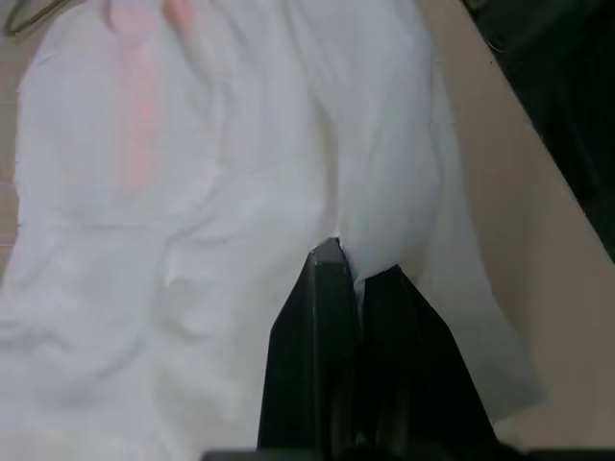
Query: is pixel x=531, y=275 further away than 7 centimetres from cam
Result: yes
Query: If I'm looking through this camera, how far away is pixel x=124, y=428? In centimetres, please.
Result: 17.3 centimetres
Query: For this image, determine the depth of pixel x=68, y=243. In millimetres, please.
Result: 221 millimetres
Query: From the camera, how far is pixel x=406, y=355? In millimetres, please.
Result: 62 millimetres
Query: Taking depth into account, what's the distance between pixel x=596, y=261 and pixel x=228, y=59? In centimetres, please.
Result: 17.5 centimetres
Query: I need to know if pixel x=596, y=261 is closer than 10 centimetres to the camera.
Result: no
